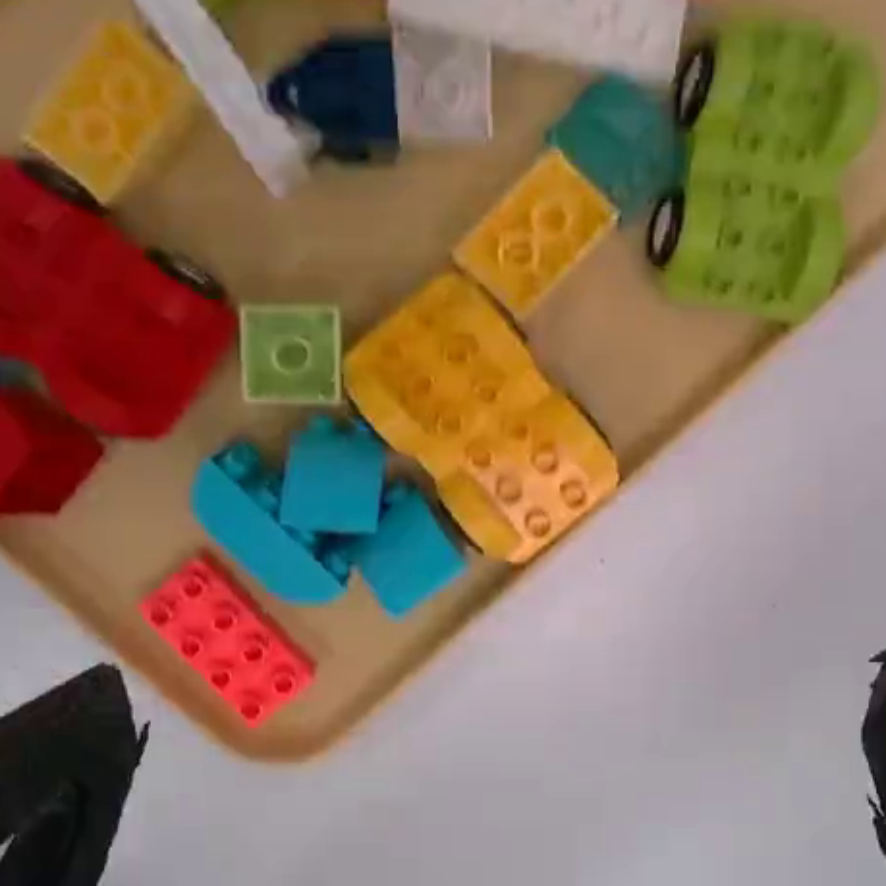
Depth aside, aligning with the small yellow block needs a move of 1.1 centimeters right and 2.2 centimeters up.
In the tool frame, the white bar is offset from the fingertips by 1.2 centimeters right, 8.8 centimeters up and 20.3 centimeters forward.
The gripper's remaining advance to be level with the small yellow block is 18.1 centimeters.
